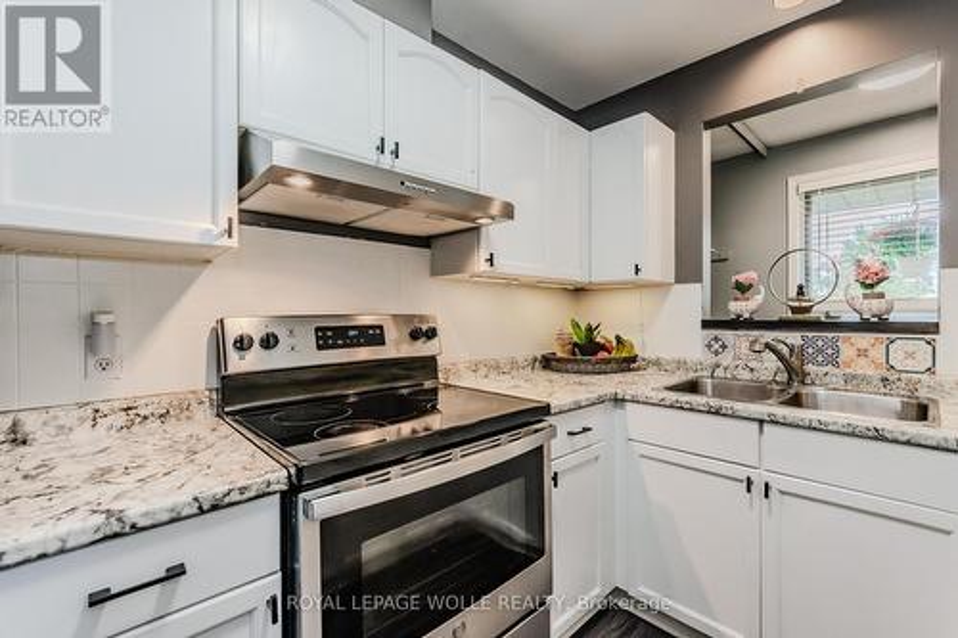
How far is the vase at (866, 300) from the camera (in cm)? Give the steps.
Endpoints: (844, 297), (893, 309)
Physical size ≈ 19.1 cm
Size in the image = √((893 − 844)² + (309 − 297)²) = 50 px
Focal length ≈ 440 px
Depth = focal length × physical size ÷ size in the image = 440 × 19.1 ÷ 50 = 168.1 cm
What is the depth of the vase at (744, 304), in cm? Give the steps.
Endpoints: (728, 309), (764, 292)
Physical size ≈ 18.3 cm
Size in the image = √((764 − 728)² + (309 − 292)²) = 40 px
Depth = focal length × physical size ÷ size in the image = 440 × 18.3 ÷ 40 = 201.3 cm
